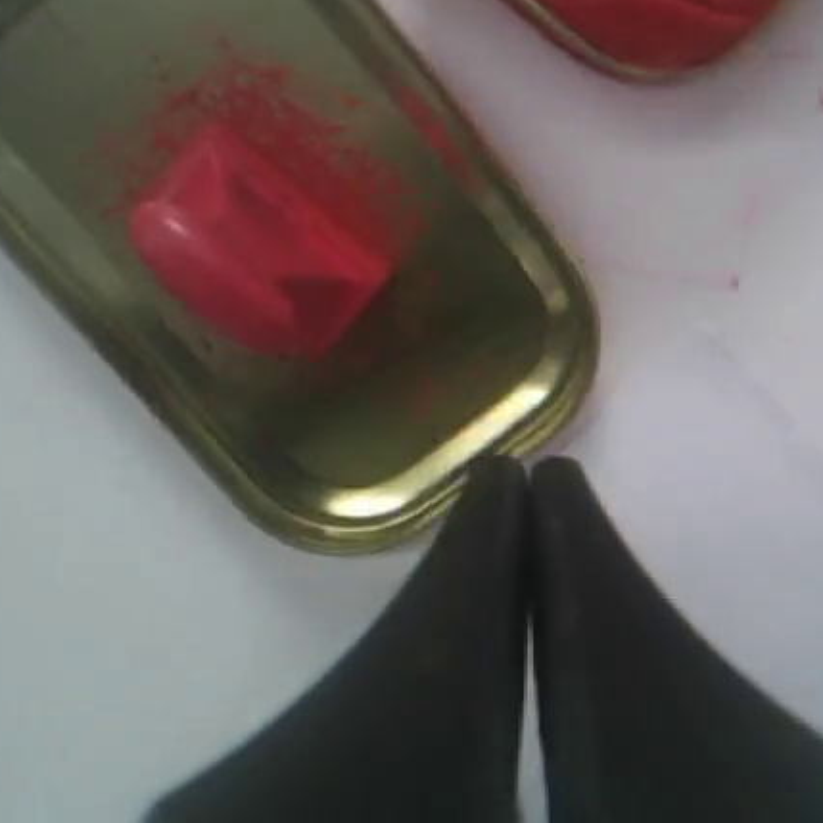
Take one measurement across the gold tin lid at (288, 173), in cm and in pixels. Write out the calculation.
Real size ≈ 9.0 cm
Endpoints: (88, 340), (423, 61)
Size in the image = √((423 - 88)² + (340 - 61)²) = 436 px
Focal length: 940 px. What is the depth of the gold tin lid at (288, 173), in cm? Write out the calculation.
Distance = focal length · real size / size in the image = 940 · 9.0 / 436 = 19.4 cm
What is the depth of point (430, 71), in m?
0.192
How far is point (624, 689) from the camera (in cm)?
7.3
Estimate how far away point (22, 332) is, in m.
0.197
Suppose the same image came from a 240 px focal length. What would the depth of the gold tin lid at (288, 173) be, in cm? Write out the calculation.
Distance = focal length · real size / size in the image = 240 · 9.0 / 436 = 5.0 cm
